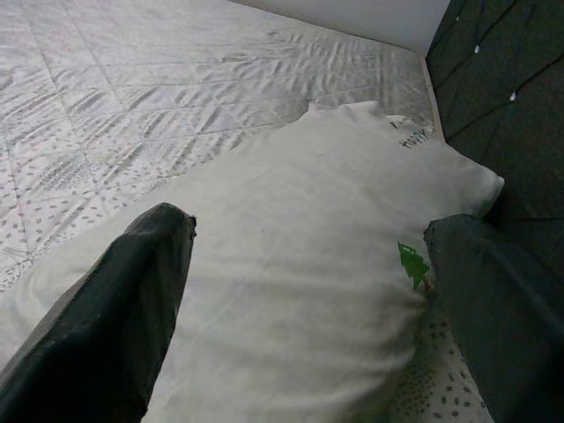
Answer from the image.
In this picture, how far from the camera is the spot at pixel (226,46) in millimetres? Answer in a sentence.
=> From where the picture was taken, the spot at pixel (226,46) is about 967 millimetres away.
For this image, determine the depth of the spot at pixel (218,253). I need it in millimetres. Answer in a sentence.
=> The spot at pixel (218,253) is at a depth of 298 millimetres.
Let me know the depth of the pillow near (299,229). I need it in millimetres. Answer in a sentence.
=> The estimated depth of the pillow near (299,229) from the camera is 329 millimetres.
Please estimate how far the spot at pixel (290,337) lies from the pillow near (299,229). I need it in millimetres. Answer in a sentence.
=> The estimated distance from the pillow near (299,229) to the spot at pixel (290,337) is 99 millimetres.
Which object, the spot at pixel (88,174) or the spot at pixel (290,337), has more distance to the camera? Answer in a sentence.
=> Depth comparison of the spot at pixel (88,174) and the spot at pixel (290,337): the farther is the spot at pixel (88,174).
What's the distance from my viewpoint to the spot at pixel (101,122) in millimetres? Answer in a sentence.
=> The spot at pixel (101,122) lies at roughly 638 millimetres from the camera.
